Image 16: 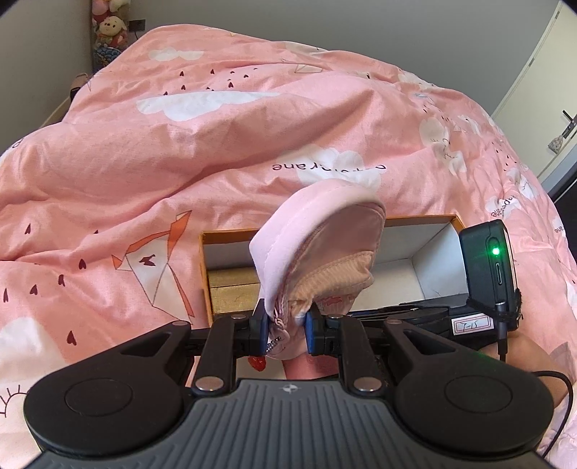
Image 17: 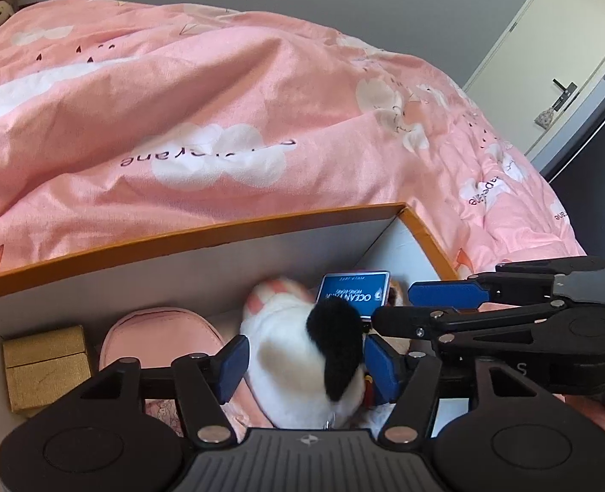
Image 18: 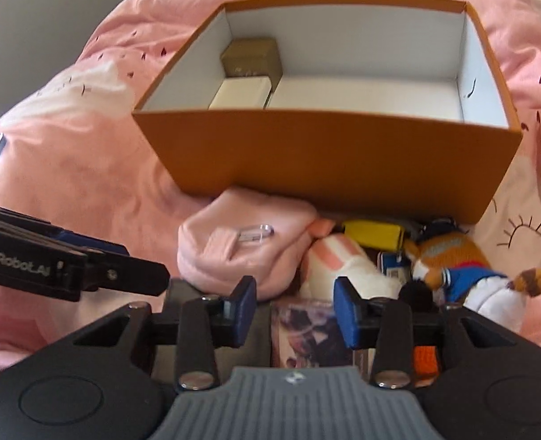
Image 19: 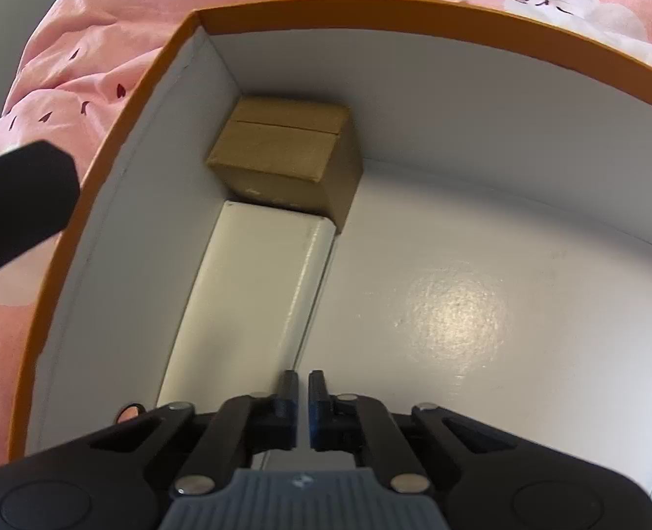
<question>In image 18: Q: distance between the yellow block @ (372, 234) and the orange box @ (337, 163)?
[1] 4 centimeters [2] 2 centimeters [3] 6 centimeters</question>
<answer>[3] 6 centimeters</answer>
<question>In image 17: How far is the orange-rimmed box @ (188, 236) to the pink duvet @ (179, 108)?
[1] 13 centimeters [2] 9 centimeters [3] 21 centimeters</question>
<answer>[3] 21 centimeters</answer>
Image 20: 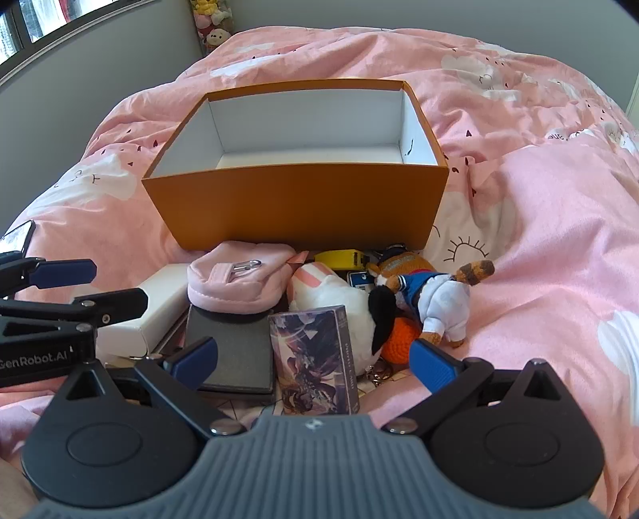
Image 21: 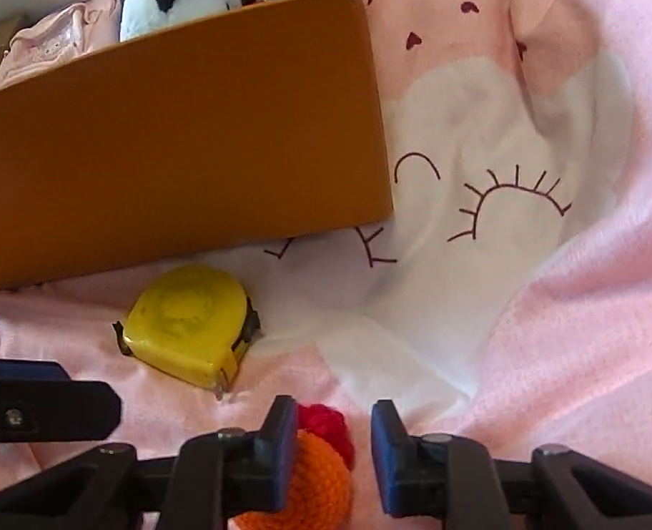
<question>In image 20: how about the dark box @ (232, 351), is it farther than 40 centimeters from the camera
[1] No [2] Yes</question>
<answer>[1] No</answer>
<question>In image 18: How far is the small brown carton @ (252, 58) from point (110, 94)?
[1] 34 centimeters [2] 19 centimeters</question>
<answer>[2] 19 centimeters</answer>
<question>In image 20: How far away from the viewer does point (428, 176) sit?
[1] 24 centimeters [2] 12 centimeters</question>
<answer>[1] 24 centimeters</answer>
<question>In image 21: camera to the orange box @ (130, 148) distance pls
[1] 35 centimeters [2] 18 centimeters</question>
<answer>[2] 18 centimeters</answer>
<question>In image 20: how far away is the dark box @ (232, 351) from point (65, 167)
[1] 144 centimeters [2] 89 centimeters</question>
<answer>[1] 144 centimeters</answer>
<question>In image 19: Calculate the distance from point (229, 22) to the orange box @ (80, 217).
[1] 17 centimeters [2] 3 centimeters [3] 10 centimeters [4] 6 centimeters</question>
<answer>[3] 10 centimeters</answer>
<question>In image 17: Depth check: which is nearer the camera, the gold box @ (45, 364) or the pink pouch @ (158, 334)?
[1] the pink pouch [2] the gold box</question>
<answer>[2] the gold box</answer>
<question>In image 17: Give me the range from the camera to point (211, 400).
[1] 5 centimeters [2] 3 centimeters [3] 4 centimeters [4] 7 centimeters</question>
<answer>[4] 7 centimeters</answer>
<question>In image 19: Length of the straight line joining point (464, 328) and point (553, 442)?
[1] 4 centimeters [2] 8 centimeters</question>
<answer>[2] 8 centimeters</answer>
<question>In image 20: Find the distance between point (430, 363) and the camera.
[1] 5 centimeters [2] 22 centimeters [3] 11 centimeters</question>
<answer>[3] 11 centimeters</answer>
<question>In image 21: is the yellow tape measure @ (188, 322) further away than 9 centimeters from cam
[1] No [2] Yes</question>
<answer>[2] Yes</answer>
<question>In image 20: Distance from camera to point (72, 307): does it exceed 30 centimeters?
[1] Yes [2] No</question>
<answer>[2] No</answer>
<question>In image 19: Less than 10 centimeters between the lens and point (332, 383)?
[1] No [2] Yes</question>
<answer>[1] No</answer>
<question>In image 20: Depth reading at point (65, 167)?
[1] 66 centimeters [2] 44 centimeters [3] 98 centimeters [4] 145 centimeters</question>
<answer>[3] 98 centimeters</answer>
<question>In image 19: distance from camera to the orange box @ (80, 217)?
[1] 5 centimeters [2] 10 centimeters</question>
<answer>[2] 10 centimeters</answer>
